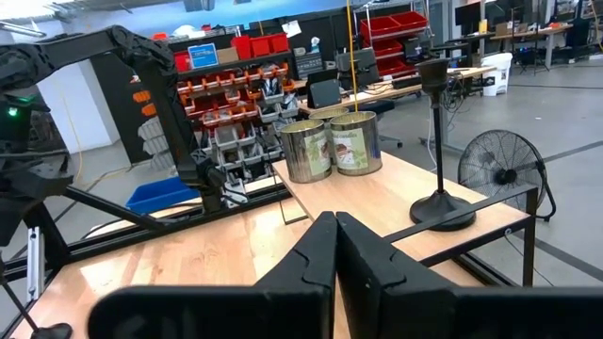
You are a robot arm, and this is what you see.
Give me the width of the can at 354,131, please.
7.3 cm
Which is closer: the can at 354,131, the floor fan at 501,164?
the can
